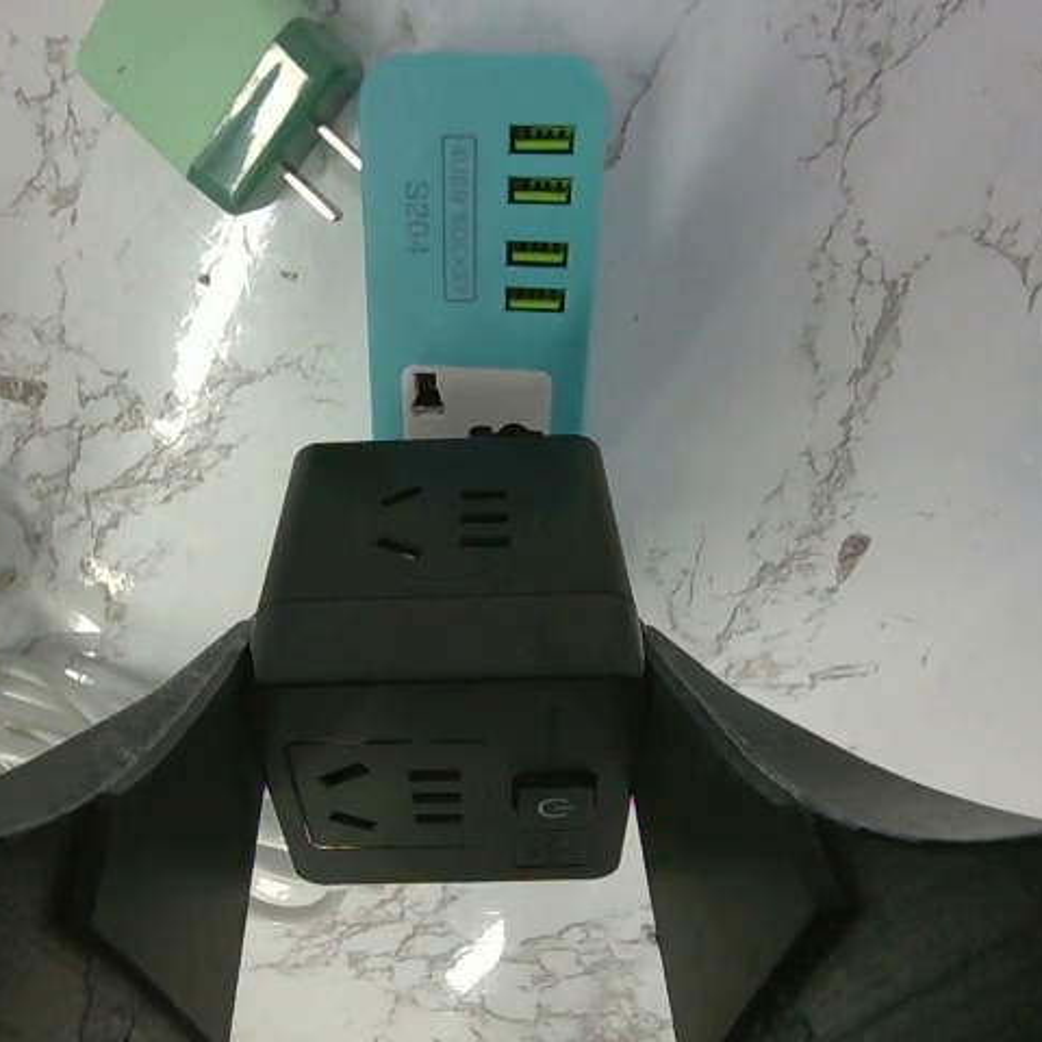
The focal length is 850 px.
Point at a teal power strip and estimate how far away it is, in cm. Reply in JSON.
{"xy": [483, 218], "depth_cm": 17.2}
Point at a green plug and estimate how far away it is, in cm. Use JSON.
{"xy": [226, 98], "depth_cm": 17.1}
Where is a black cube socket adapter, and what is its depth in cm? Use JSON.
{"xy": [443, 652], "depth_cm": 12.1}
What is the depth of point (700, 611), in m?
0.242
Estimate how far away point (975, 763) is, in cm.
25.3
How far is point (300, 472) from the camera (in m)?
0.153
